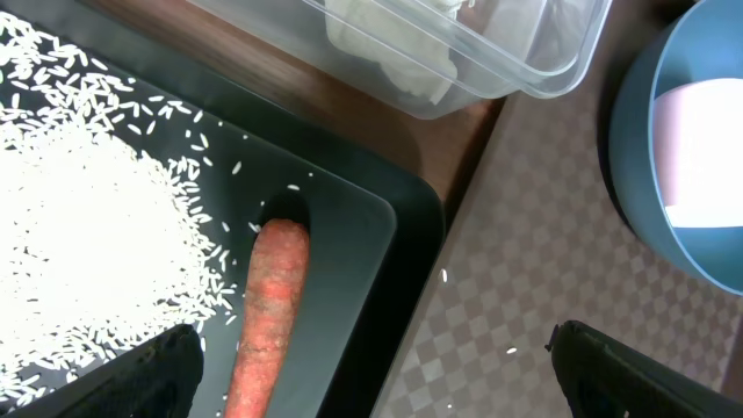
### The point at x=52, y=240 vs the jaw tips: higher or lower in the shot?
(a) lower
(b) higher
b

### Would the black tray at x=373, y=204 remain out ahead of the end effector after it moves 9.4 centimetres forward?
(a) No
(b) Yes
b

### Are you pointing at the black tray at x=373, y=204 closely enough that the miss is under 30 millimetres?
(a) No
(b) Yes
b

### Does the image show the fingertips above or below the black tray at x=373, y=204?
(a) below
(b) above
a

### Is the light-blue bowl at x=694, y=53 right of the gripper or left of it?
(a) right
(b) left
a

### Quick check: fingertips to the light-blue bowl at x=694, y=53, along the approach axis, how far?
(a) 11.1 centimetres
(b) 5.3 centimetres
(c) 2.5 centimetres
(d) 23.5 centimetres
d

